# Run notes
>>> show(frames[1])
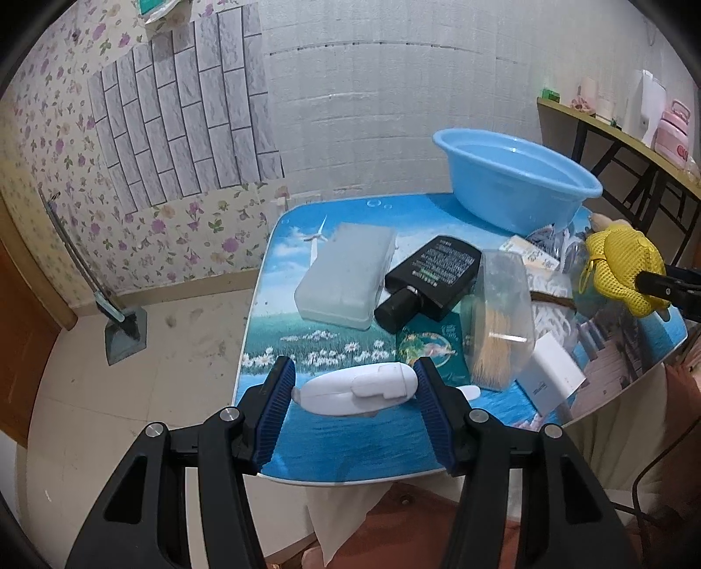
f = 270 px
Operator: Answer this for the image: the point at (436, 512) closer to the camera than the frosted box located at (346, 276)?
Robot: yes
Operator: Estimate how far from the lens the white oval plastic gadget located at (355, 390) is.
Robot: approx. 10 centimeters
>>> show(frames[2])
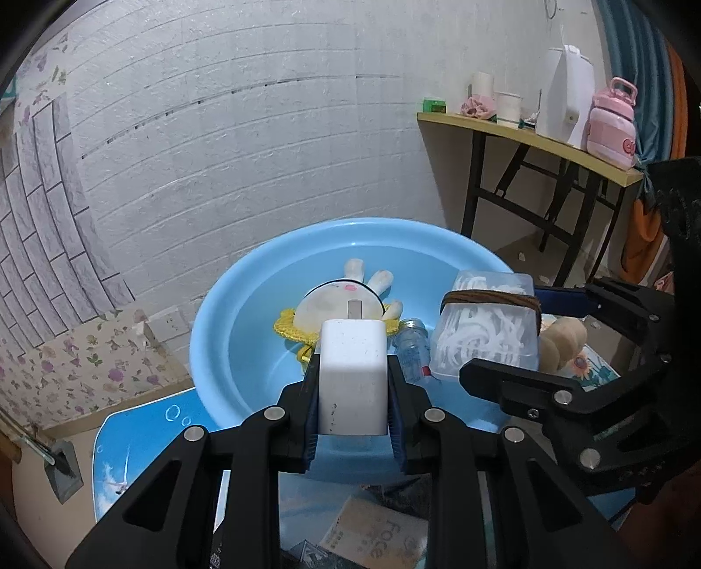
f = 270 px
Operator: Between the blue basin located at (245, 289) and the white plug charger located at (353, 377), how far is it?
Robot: approx. 17 centimeters
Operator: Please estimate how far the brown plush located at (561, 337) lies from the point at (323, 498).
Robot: approx. 25 centimeters
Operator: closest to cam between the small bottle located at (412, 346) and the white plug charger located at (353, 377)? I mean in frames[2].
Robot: the white plug charger
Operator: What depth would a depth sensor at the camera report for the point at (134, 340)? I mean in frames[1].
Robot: approx. 84 centimeters
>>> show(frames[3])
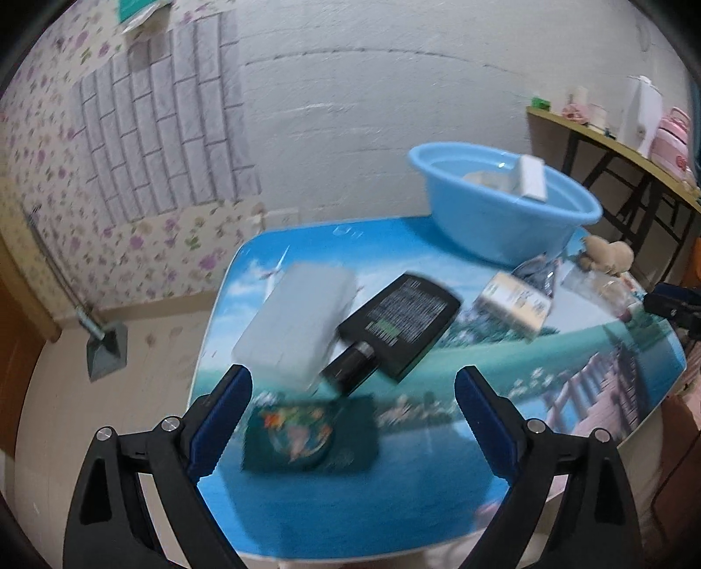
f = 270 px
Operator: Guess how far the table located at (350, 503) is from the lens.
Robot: approx. 12 centimeters
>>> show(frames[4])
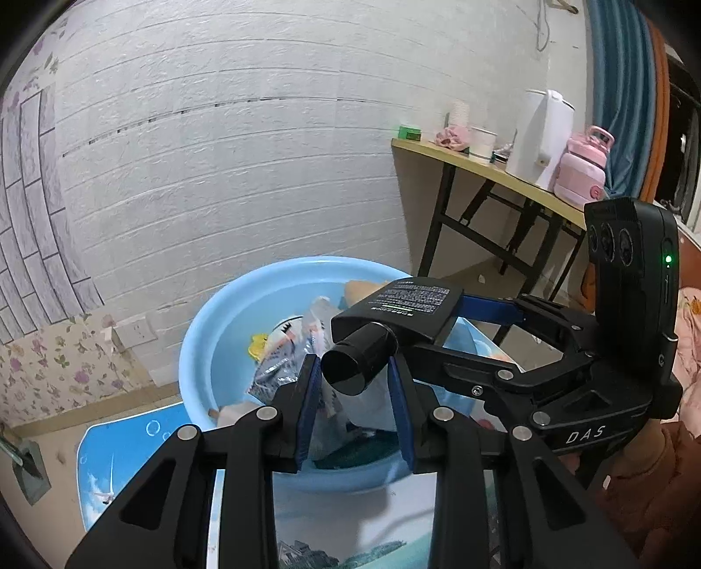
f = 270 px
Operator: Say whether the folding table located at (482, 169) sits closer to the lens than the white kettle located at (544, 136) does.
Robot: no
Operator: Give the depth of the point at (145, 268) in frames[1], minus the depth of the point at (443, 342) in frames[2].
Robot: 79 centimeters
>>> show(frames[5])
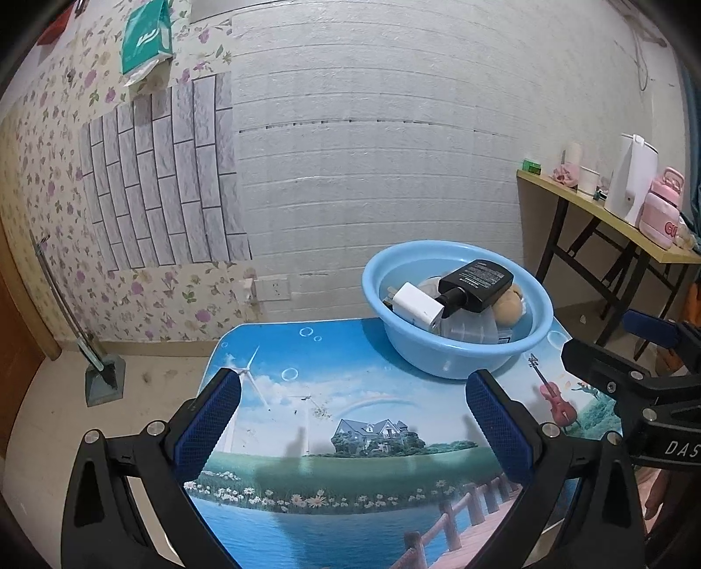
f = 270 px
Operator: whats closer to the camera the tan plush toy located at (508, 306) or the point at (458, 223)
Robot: the tan plush toy located at (508, 306)
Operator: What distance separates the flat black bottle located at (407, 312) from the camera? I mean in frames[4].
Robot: approx. 13 centimeters
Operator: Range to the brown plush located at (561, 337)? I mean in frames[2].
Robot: approx. 20 centimeters
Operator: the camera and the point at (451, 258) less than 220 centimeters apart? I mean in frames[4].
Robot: yes
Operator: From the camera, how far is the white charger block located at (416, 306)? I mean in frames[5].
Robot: approx. 24 centimeters
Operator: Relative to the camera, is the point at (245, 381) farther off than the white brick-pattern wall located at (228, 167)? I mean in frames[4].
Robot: no
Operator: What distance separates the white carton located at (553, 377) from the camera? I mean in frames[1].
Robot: approx. 12 centimeters
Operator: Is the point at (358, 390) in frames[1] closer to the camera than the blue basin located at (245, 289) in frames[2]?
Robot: yes
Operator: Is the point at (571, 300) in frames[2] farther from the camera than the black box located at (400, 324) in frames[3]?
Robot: no
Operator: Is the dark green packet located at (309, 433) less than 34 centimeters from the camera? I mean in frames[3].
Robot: yes
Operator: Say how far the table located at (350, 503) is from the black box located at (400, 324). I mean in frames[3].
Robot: approx. 12 centimeters
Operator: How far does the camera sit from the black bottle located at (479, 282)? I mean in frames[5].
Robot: approx. 27 centimeters
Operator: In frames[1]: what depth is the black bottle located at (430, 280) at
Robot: approx. 21 centimeters
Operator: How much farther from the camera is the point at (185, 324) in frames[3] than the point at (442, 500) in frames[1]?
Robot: 80 centimeters
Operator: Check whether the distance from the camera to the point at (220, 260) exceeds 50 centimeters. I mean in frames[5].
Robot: yes
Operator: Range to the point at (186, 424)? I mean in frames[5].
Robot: approx. 7 centimeters
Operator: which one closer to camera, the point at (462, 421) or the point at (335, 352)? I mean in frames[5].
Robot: the point at (462, 421)
